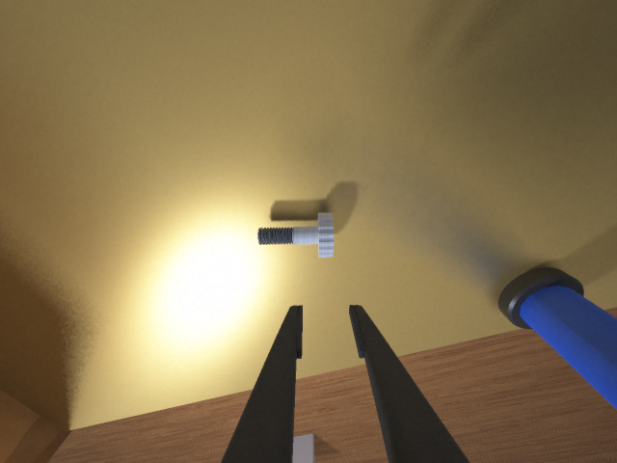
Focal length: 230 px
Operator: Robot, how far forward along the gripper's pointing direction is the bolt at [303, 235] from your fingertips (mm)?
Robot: About 121 millimeters.
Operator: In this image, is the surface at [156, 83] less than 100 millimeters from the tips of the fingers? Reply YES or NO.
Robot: NO.
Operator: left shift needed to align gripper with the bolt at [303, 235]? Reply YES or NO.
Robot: YES.
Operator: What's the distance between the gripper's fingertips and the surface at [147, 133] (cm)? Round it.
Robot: Around 24 centimeters to the surface at [147, 133].
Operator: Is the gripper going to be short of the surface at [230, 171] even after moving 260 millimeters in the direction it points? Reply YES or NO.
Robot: NO.
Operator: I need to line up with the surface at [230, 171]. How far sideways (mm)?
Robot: 91 millimeters to the left.
